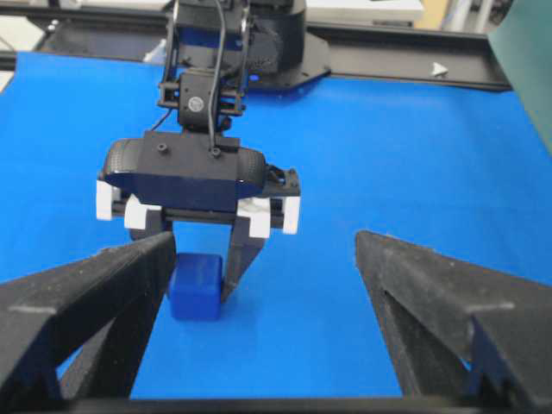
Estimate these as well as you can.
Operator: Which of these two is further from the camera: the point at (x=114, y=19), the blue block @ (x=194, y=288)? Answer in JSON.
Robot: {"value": "point at (x=114, y=19)"}
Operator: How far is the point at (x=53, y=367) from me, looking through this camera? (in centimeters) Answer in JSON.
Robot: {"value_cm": 8.7}
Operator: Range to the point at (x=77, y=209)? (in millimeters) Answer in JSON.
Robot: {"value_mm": 538}
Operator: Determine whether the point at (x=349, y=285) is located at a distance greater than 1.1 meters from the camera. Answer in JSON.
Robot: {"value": false}
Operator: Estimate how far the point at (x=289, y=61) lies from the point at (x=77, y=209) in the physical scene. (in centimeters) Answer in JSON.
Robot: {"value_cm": 33.4}
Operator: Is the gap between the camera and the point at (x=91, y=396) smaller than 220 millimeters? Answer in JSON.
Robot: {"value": true}
